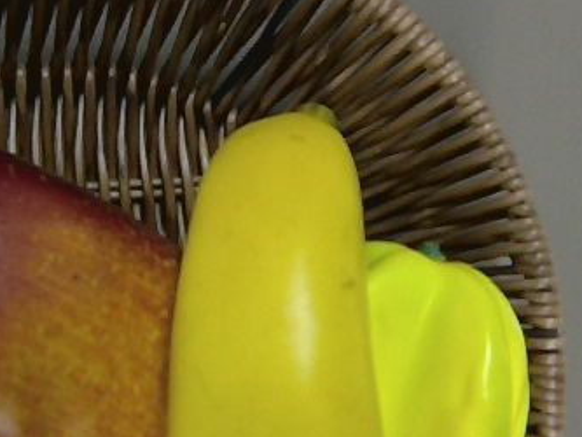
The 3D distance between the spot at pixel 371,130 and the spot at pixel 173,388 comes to 9 cm.
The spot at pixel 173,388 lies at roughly 14 cm from the camera.
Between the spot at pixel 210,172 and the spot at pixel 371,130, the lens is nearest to the spot at pixel 210,172.
